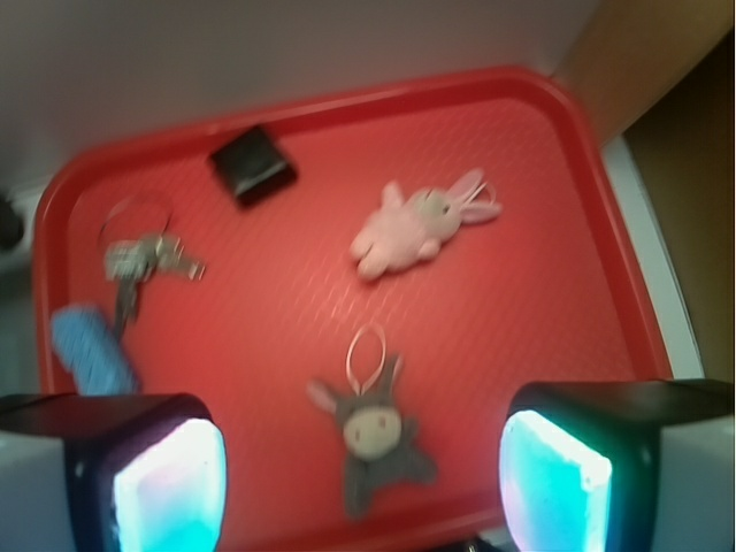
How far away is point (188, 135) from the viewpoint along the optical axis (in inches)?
10.43

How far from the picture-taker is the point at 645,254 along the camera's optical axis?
266 mm

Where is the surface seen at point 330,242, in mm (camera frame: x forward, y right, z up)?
(261, -13, 27)

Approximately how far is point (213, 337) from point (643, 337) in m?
0.29

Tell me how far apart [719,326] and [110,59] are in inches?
16.84

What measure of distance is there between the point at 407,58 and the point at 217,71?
0.13 metres

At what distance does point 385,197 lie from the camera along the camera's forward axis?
247mm

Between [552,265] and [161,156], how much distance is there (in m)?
0.29

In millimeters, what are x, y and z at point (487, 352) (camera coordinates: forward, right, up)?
(247, 90, -46)

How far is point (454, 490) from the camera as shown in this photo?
232mm

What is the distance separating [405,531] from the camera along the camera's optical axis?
22.1 cm

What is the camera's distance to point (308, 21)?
0.701 ft

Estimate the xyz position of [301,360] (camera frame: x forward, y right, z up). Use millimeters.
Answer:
(248, -31, -51)

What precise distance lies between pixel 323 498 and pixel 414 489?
0.06m

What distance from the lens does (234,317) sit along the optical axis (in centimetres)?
25.4

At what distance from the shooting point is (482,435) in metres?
0.24

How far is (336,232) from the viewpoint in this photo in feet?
0.86

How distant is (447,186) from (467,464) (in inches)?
7.29
